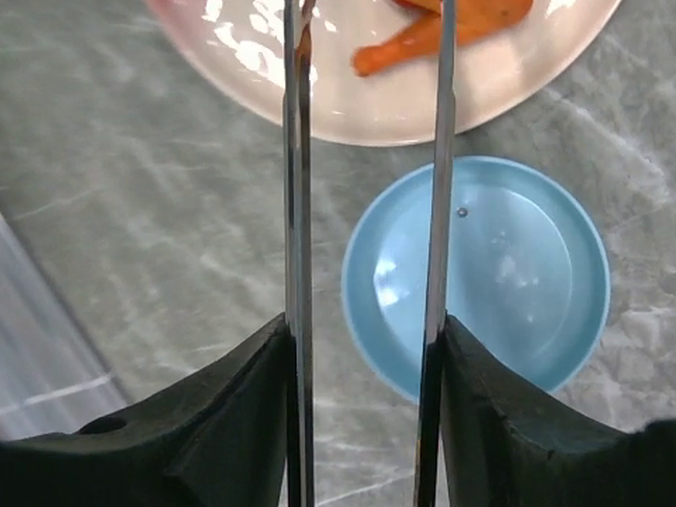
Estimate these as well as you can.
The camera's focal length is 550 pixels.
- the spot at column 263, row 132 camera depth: 26.1 centimetres
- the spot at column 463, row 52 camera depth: 22.0 centimetres
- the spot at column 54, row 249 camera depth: 31.1 centimetres
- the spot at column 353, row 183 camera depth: 26.0 centimetres
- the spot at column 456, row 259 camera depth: 25.3 centimetres
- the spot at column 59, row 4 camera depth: 26.0 centimetres
